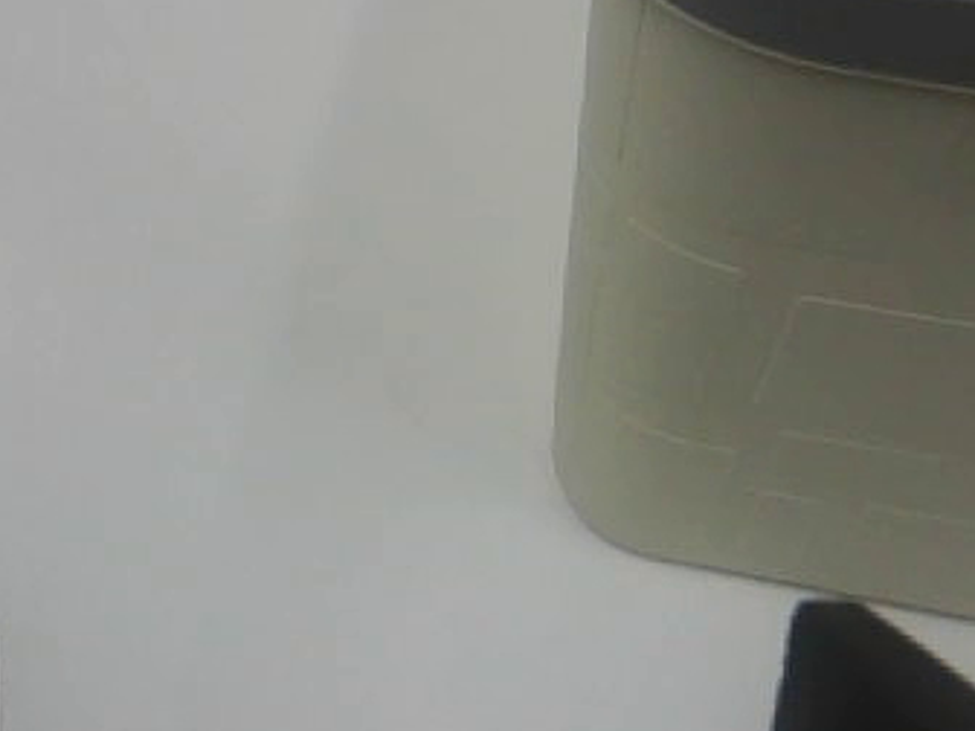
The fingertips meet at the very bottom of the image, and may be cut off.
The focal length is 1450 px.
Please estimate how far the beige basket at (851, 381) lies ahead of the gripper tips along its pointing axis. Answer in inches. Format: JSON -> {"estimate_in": 7.3}
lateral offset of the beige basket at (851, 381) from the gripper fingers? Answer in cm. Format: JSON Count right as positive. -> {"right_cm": 10.4}
